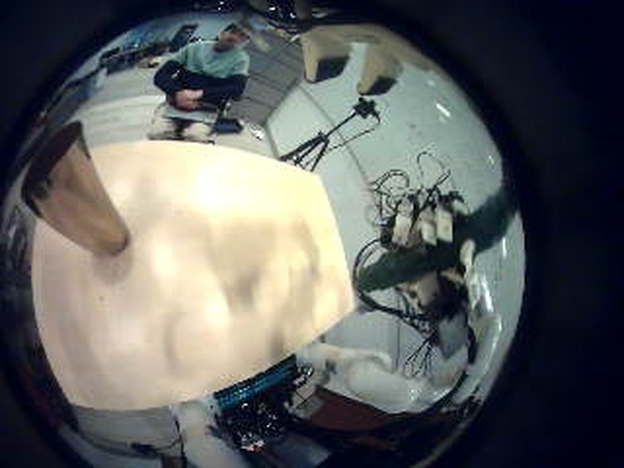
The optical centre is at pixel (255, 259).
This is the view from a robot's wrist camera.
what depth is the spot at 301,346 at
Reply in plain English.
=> It's about 0.455 metres away.
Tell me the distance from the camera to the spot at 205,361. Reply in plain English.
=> Around 0.301 metres.
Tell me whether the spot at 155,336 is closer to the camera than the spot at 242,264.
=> yep
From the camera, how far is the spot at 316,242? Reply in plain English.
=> Around 0.603 metres.
